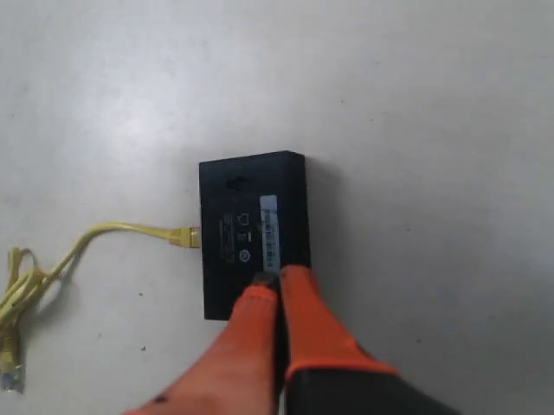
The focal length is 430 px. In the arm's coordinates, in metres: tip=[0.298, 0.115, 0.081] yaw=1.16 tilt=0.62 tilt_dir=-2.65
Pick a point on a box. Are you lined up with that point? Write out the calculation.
Box: pixel (250, 232)
Where the gripper would land, going straight down: (378, 261)
Error right in the picture ≈ -0.056 m
Error up in the picture ≈ 0.014 m
Picture right, in the arm's axes = (cos(yaw), sin(yaw)) = (cos(1.16), sin(1.16)) = (0.399, 0.917)
Picture up, in the arm's axes = (-sin(yaw), cos(yaw)) = (-0.917, 0.399)
Move = error right × picture right + error up × picture up = -0.056 × (0.399, 0.917) + 0.014 × (-0.917, 0.399) = (-0.035, -0.046) m
New position = tip + move = (0.298, 0.115) + (-0.035, -0.046) = (0.263, 0.069) m
Length of the move = √((-0.035)² + (-0.046)²) = 0.058 m
Lined up (within 0.02 m)? 0.058 ≥ 0.02, so no
